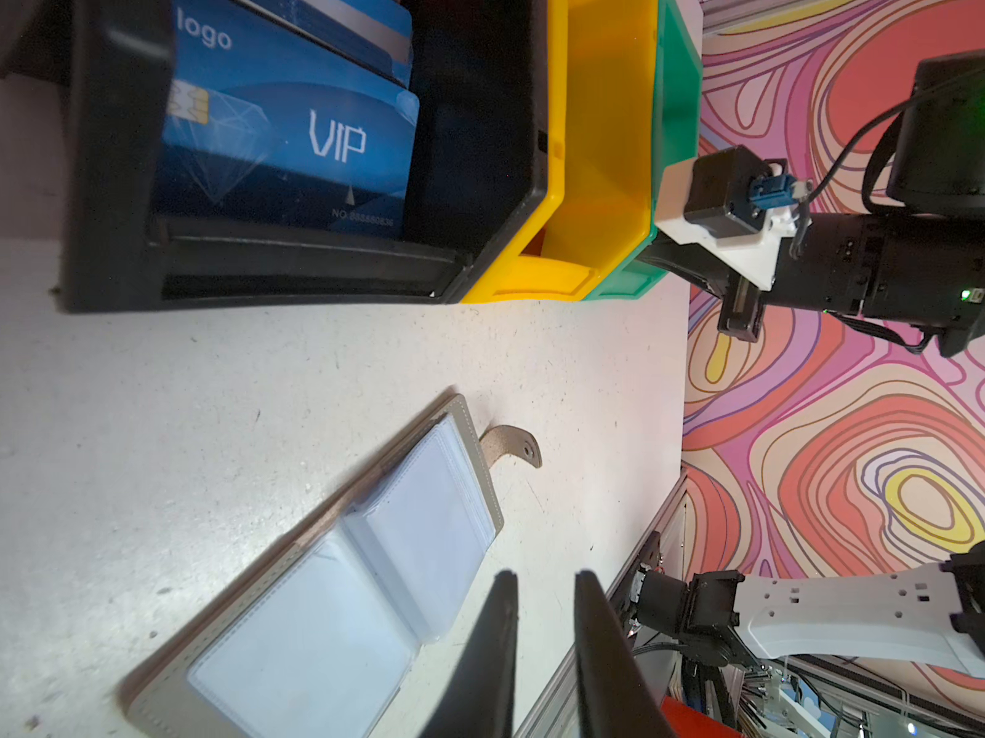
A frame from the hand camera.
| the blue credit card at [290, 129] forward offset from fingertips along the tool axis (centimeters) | 8.9 |
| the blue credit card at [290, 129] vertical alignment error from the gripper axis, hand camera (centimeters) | 9.2 up |
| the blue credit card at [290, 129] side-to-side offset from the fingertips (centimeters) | 7.9 left |
